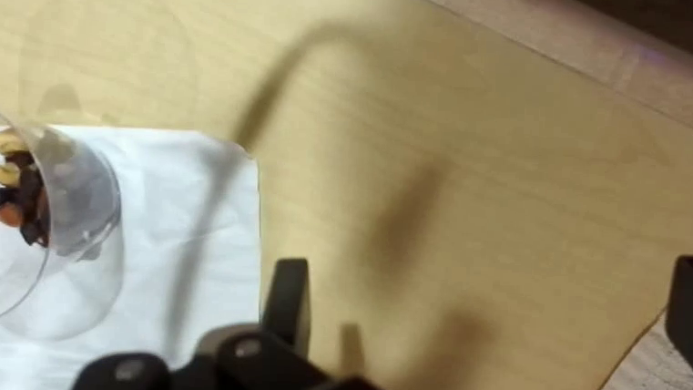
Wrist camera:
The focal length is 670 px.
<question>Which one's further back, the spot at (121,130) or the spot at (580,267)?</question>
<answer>The spot at (121,130).</answer>
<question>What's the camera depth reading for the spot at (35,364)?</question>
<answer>35 centimetres.</answer>
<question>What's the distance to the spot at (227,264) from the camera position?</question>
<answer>32 centimetres.</answer>
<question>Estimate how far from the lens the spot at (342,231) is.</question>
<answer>30 centimetres.</answer>
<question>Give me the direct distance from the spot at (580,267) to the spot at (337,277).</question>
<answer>11 centimetres.</answer>
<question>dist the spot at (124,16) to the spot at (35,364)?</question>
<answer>18 centimetres.</answer>
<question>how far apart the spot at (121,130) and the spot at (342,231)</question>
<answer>12 centimetres.</answer>
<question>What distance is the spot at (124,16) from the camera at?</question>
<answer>32 centimetres.</answer>
